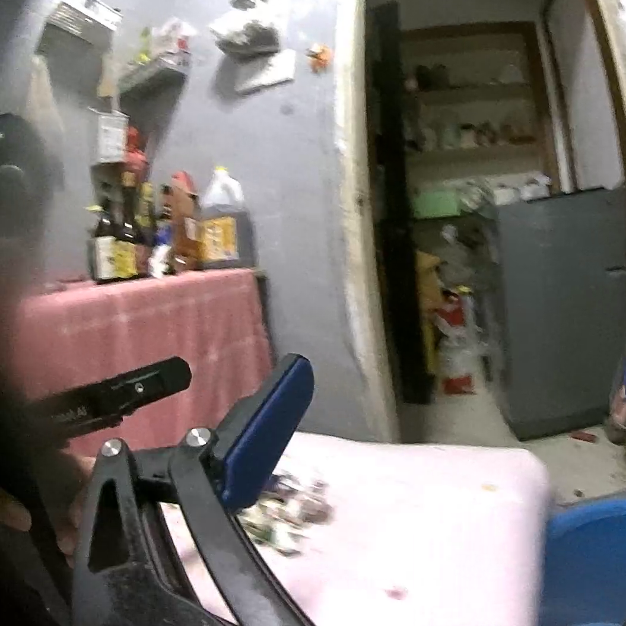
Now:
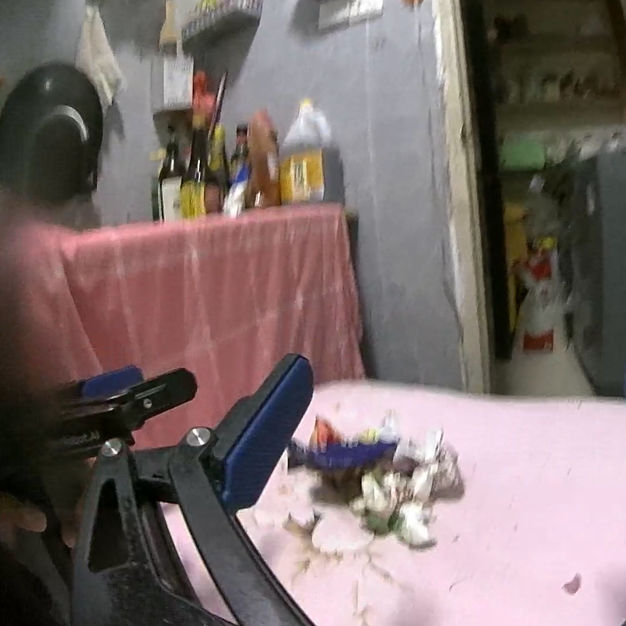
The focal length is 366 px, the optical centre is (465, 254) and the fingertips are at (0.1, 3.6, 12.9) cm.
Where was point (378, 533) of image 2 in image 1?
[260, 543]
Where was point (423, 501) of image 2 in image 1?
[293, 520]
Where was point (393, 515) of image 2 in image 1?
[267, 529]
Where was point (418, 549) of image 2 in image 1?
[288, 555]
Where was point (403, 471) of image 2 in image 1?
[277, 496]
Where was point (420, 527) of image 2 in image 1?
[288, 538]
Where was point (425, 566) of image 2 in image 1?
[290, 568]
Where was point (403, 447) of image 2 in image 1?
[284, 478]
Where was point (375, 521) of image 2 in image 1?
[256, 533]
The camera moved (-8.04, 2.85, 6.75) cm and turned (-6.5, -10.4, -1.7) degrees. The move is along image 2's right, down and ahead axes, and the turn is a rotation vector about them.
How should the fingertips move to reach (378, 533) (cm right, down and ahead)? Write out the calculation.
Same point in image 1: (260, 543)
Lens distortion: too large to triangulate
Depth by eye ≈ 18.9 cm
Right of the camera ≈ -5.9 cm
Down from the camera ≈ 19.0 cm
From the fingertips = (right, down, depth) − fingertips = (-5.9, 19.0, 18.9) − (0.1, 3.6, 12.9) = (-6.0, 15.4, 6.0) cm
Between the fingers? no
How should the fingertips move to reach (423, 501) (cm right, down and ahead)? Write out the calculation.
Same point in image 1: (293, 520)
Lens distortion: too large to triangulate
Depth by eye ≈ 22.5 cm
Right of the camera ≈ -3.1 cm
Down from the camera ≈ 18.4 cm
From the fingertips = (right, down, depth) − fingertips = (-3.1, 18.4, 22.5) − (0.1, 3.6, 12.9) = (-3.2, 14.8, 9.6) cm
Between the fingers? no
